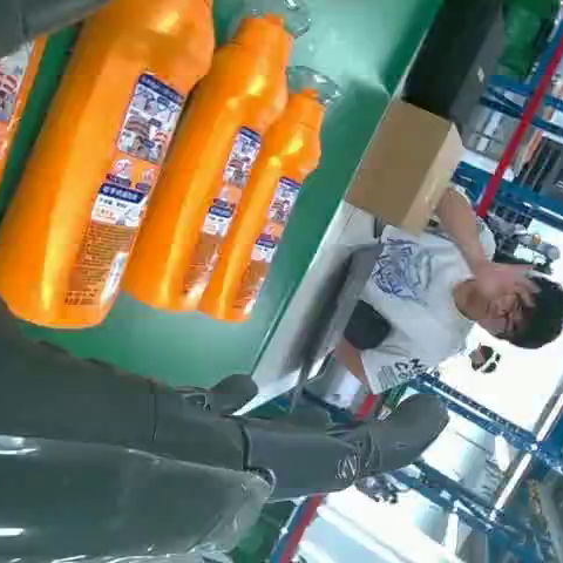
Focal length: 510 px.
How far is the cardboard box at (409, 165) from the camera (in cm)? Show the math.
Physical span ≈ 20.5 cm
Edges: (383, 220), (434, 115)
Span in pixels = √((434 − 383)² + (220 − 115)²) = 117 px
Depth = focal length × physical span ÷ span in pixels = 510 × 20.5 ÷ 117 = 89.4 cm
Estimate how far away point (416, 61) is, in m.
0.912
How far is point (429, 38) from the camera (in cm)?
89.6
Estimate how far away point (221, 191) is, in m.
0.456
